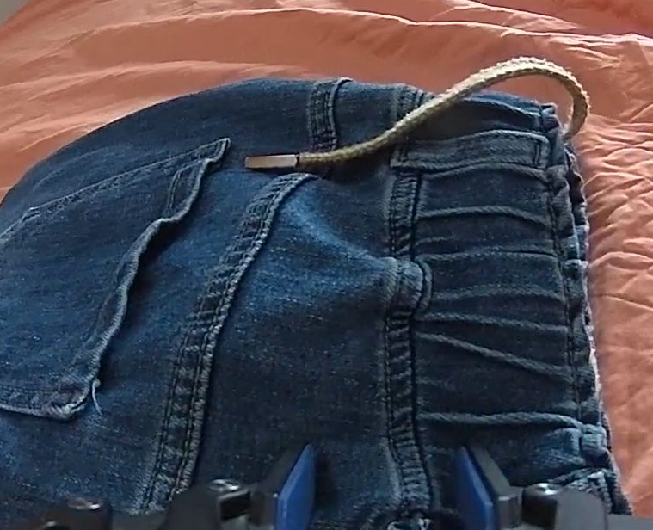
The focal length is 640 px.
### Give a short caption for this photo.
Folded denim lying on wrinkled fabric

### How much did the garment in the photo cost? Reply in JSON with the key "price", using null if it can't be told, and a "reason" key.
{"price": null, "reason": "The photo shows no price, so the cost can't be told."}

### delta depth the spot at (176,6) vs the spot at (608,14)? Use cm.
29.9 centimeters

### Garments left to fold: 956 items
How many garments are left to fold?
There are 956 items left to fold.

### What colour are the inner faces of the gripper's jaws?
Blue

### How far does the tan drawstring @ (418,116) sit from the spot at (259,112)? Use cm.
7.9 centimeters

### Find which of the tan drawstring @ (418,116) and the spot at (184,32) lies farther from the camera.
the spot at (184,32)

